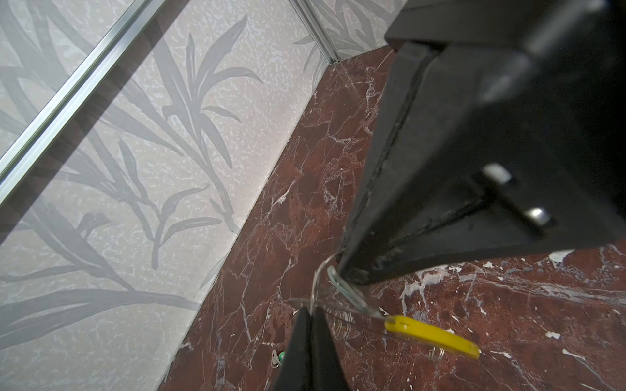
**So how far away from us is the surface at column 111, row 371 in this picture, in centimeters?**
47.3

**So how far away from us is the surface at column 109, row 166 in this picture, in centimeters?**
42.9

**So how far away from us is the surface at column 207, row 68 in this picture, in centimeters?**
51.9

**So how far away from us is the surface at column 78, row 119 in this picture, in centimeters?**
39.3

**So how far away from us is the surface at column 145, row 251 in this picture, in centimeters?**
48.7

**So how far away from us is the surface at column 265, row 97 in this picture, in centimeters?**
62.3

